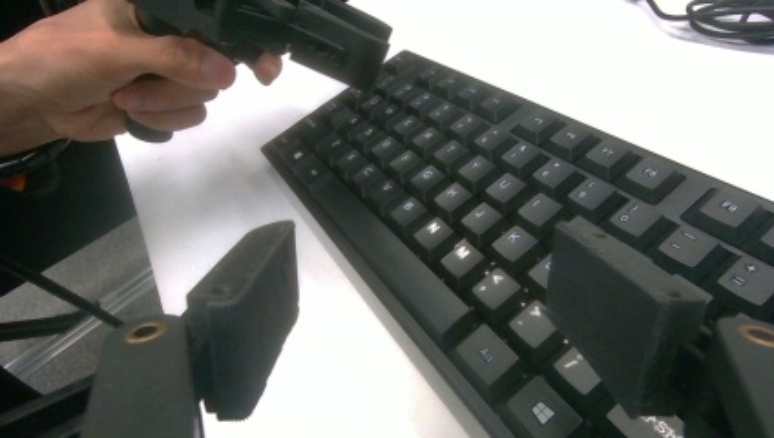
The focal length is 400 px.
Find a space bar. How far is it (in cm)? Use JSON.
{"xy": [437, 307], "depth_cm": 15.2}
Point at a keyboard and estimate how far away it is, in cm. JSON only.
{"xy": [439, 170], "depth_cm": 19.5}
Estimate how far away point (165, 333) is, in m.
0.064
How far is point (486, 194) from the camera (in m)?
0.178
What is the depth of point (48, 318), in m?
1.107
